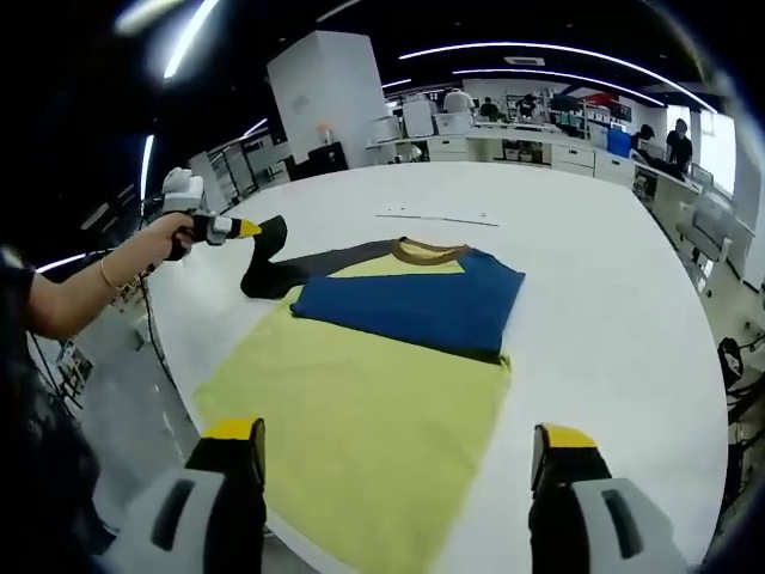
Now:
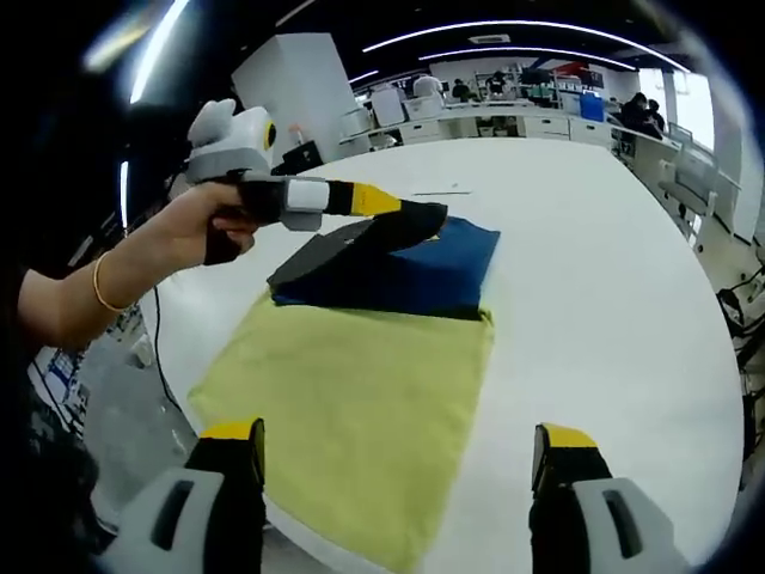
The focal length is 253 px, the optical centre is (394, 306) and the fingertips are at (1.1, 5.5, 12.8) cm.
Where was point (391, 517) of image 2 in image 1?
[392, 541]
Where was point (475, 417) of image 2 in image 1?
[484, 460]
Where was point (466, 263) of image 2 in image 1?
[490, 305]
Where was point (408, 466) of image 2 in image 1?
[414, 498]
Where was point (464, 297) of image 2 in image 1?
[485, 339]
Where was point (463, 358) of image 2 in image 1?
[478, 399]
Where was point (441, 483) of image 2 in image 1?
[444, 517]
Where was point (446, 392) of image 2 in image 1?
[457, 430]
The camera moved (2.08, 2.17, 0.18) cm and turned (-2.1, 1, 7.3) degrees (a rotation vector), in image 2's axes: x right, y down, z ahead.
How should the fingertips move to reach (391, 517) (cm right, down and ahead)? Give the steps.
Same point in image 1: (392, 541)
Lens distortion: too large to triangulate
Depth by eye: about 13.6 cm
Right of the camera: about -0.2 cm
Down from the camera: about 15.3 cm
From the fingertips = (right, down, depth) - fingertips = (-0.2, 15.3, 13.6) - (1.1, 5.5, 12.8) = (-1.3, 9.8, 0.8) cm
Would closing now pinch that exact spot? no
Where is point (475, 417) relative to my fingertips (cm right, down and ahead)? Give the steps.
Same point in image 1: (484, 460)
Lens distortion: too large to triangulate
Depth by eye: about 17.6 cm
Right of the camera: about 6.3 cm
Down from the camera: about 8.6 cm
From the fingertips = (right, down, depth) - fingertips = (6.3, 8.6, 17.6) - (1.1, 5.5, 12.8) = (5.2, 3.1, 4.8) cm
Would closing now pinch that exact spot? no
